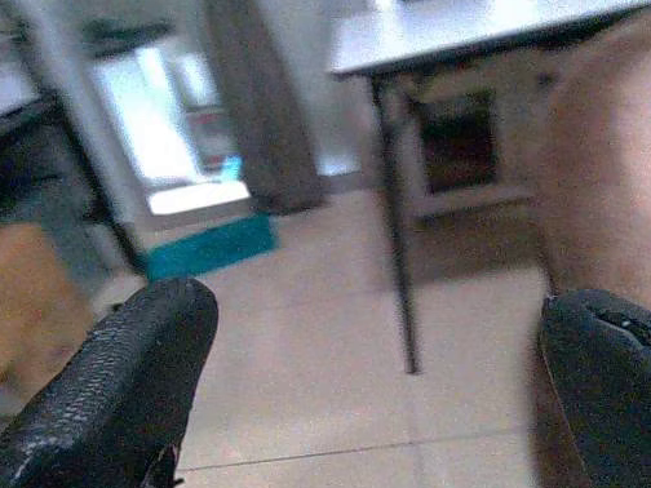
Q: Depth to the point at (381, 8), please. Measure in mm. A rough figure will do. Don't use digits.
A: one thousand two hundred ninety-five millimetres
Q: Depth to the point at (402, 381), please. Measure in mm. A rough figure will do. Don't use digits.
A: one thousand one hundred fifteen millimetres
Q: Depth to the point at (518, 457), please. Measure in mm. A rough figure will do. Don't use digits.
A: nine hundred seven millimetres
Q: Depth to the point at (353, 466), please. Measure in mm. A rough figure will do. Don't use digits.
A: nine hundred sixty-four millimetres
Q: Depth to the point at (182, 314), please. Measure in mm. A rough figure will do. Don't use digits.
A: eighty-one millimetres
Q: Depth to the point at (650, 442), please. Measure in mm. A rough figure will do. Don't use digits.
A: sixty-seven millimetres
